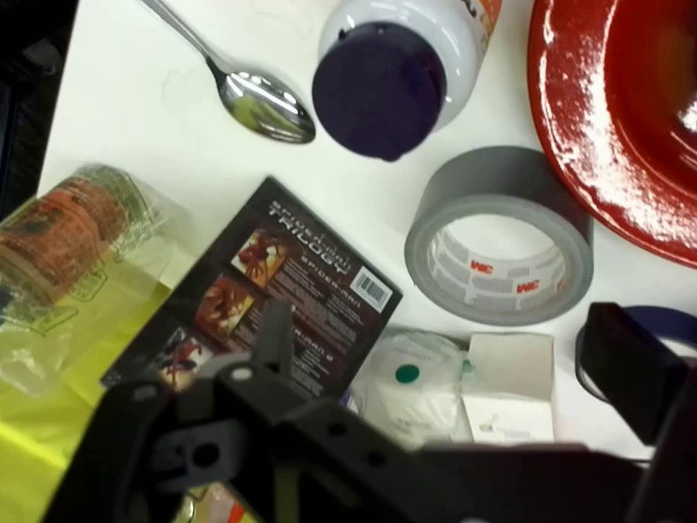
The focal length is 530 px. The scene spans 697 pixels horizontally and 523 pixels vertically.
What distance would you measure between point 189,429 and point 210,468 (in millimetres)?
12

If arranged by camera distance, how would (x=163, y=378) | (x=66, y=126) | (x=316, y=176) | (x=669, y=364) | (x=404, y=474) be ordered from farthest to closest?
(x=66, y=126) → (x=316, y=176) → (x=163, y=378) → (x=669, y=364) → (x=404, y=474)

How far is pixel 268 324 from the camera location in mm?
138

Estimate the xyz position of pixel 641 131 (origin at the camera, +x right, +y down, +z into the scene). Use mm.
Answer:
(143, -64, 263)

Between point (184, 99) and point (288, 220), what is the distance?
10.7 cm

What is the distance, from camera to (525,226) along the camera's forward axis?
0.333 meters

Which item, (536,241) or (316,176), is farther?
(316,176)

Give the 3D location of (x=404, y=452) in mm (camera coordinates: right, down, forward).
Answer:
(9, 31, 86)

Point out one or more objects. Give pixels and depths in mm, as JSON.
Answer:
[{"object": "leaning disc case", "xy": [290, 290], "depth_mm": 370}, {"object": "bottle", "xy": [409, 73], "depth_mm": 176}, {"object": "grey tape roll", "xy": [500, 248], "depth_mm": 350}, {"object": "plate", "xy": [573, 110], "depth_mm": 254}, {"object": "spoon", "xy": [265, 104], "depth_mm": 334}, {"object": "white box", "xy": [509, 386], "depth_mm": 369}]

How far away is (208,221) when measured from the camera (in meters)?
0.437

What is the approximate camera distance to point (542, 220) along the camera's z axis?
0.889ft

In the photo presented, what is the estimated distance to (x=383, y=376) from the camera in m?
0.413

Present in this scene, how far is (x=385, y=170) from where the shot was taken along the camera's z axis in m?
0.346

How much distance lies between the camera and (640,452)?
0.448 m

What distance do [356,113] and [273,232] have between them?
0.617 feet

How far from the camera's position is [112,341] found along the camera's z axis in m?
0.432

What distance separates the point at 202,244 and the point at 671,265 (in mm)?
348

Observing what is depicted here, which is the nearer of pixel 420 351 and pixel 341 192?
pixel 341 192
